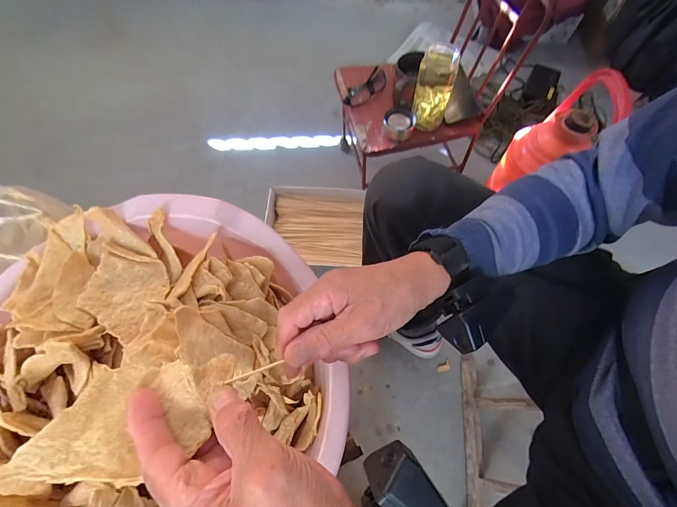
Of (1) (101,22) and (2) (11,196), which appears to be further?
(1) (101,22)

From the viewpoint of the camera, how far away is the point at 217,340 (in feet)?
0.996

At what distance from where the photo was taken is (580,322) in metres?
0.356

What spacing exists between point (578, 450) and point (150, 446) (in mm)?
372

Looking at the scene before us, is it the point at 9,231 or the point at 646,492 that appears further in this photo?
the point at 9,231

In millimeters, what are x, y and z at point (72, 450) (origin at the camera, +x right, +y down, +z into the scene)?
(-156, 115, 195)

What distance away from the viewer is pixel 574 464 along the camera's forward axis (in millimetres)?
319

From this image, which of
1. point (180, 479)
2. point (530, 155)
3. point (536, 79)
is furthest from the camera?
point (536, 79)

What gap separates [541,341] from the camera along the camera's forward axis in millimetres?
368

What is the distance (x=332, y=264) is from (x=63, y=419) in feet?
1.884

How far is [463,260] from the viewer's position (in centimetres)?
27.6

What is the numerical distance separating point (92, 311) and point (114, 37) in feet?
4.452

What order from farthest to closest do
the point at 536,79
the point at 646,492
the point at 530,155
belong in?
the point at 536,79
the point at 530,155
the point at 646,492

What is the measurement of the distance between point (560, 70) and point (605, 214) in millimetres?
1133

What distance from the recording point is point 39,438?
19.2 centimetres

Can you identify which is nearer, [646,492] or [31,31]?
[646,492]

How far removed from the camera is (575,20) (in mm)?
1251

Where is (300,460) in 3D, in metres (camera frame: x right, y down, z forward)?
(-0.021, 0.114, 0.184)

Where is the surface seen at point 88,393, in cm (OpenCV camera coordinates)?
(-15.7, 8.8, 20.9)

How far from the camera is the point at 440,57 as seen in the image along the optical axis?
2.053ft

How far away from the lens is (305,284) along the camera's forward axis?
358 mm

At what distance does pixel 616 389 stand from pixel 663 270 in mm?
133

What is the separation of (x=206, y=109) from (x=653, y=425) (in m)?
1.216
